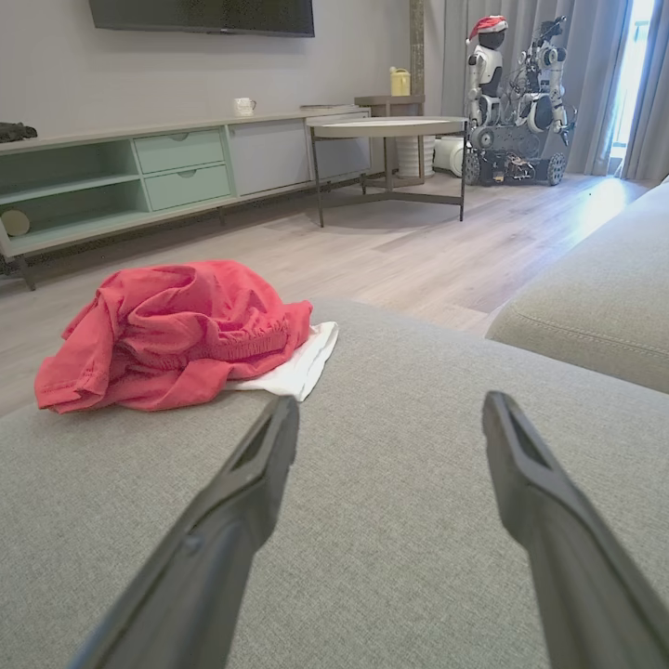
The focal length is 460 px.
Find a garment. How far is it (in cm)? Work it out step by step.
Pixel: (182, 328)
Opposite edges: (165, 266), (178, 406)
Size in pixels = √((178 − 165)² + (406 − 266)²) = 141 px
Physical size ≈ 11.8 cm
Distance = focal length × physical size ÷ size in pixels = 460 × 11.8 ÷ 141 = 38.5 cm
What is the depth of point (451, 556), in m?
0.243
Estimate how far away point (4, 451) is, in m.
0.360
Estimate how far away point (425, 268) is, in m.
1.758
